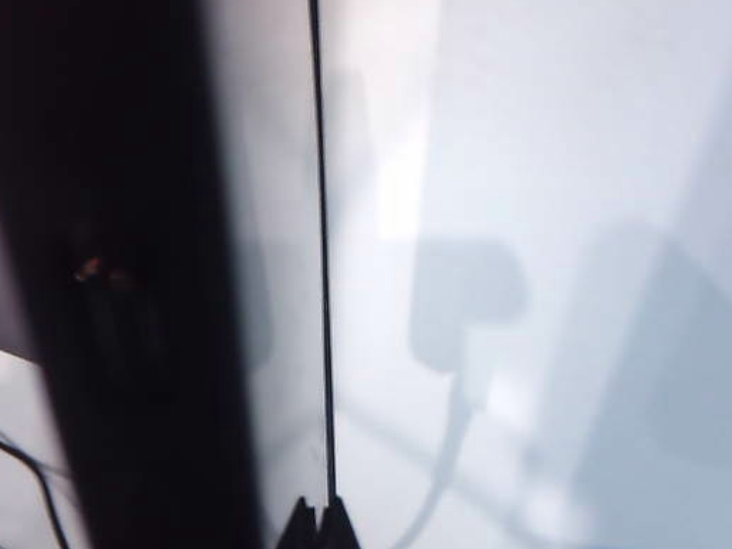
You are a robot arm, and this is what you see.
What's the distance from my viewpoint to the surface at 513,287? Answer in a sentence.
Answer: From the viewpoint of this photo, the surface at 513,287 is 17.8 cm away.
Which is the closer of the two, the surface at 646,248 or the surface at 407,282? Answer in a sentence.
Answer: In this photo, of the surface at 646,248 and the surface at 407,282, the one closer to the camera is the surface at 646,248.
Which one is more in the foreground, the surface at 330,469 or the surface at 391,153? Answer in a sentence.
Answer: For the surface at 330,469 versus the surface at 391,153, closer to the camera is the surface at 391,153.
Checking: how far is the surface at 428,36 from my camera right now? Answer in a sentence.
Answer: The estimated depth of the surface at 428,36 from the camera is 17.5 cm.
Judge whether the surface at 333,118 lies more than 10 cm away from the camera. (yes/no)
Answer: Yes
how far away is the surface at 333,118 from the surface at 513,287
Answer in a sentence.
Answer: The segment joining the surface at 513,287 and the surface at 333,118 has a length of 7.4 cm.
